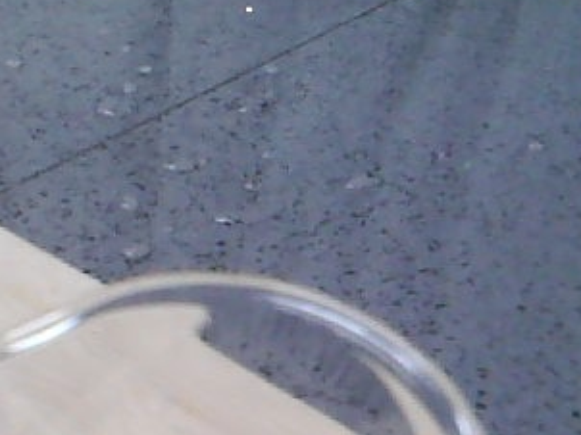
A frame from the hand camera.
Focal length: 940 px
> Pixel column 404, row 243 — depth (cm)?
26.1 cm
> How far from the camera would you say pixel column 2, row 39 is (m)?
0.343 m
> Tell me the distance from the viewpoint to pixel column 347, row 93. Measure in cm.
33.9 cm
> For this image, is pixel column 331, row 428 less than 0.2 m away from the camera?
Yes
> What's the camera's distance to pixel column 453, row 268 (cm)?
25.3 cm
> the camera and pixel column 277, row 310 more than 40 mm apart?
Yes
